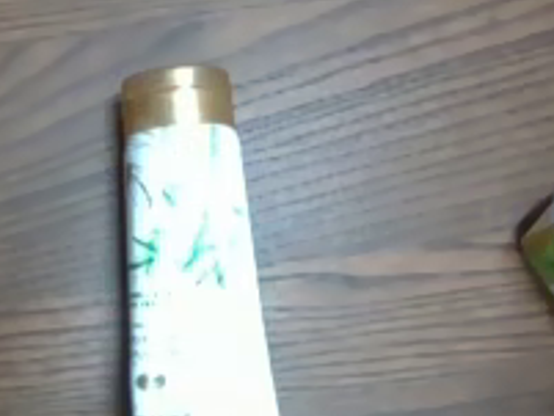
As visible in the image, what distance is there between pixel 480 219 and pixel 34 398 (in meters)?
0.218

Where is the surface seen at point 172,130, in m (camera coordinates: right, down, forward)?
(-0.044, -0.032, 0.370)

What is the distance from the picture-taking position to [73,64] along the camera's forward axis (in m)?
0.404

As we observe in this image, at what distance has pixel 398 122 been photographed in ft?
1.419

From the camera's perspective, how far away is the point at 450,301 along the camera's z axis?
42.6 cm

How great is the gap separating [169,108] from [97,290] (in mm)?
88

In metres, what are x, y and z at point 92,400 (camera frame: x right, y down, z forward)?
(-0.081, 0.085, 0.385)

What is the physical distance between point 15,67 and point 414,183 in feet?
0.627

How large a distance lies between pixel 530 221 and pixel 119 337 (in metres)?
0.196

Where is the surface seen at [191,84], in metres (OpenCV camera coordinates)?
(-0.037, -0.052, 0.376)

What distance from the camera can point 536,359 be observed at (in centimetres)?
43.0

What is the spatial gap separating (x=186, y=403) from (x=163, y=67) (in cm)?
15.7

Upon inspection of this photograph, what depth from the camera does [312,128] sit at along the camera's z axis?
1.389 ft

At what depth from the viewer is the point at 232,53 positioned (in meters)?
0.421

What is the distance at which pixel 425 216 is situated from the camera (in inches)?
16.88

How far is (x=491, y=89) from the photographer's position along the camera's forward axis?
0.444 meters

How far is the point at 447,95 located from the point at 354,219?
0.245 feet

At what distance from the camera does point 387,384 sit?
414 mm
